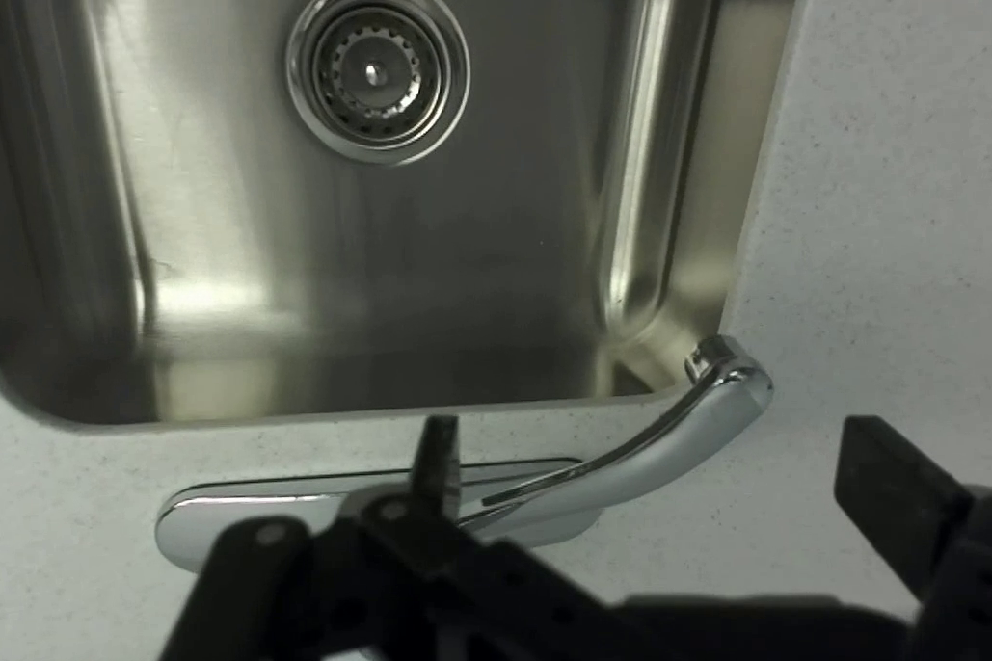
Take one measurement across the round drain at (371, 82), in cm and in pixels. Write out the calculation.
Actual span ≈ 12.0 cm
Edge pixels: (288, 82), (469, 82)
Span in pixels = 469 - 288 = 181 px
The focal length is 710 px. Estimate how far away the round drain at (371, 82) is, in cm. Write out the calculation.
Distance = focal length * actual span / span in pixels = 710 * 12.0 / 181 = 47.1 cm
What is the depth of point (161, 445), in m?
0.373
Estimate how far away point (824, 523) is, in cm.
50.5
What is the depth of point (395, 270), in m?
0.524
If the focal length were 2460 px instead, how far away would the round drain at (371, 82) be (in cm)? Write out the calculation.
Distance = focal length * actual span / span in pixels = 2460 * 12.0 / 181 = 163.1 cm
